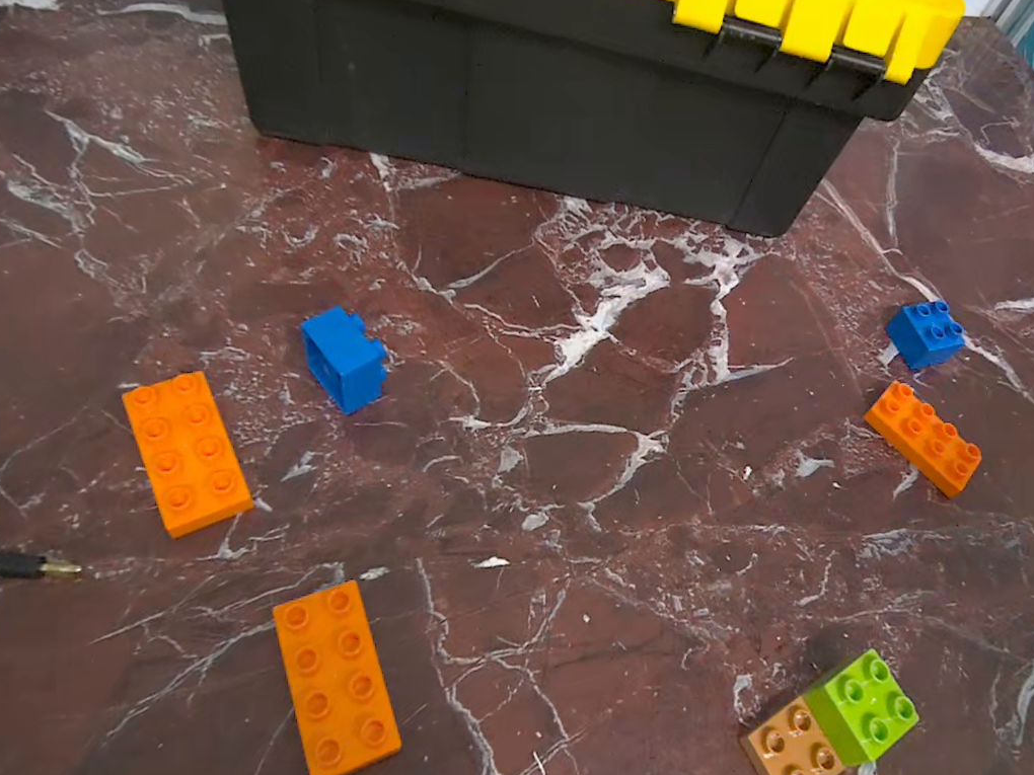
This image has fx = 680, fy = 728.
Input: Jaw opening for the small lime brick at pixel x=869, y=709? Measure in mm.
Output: Probably around 37 millimetres.
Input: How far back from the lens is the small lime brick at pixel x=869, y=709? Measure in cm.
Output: Maybe 28.3 centimetres.
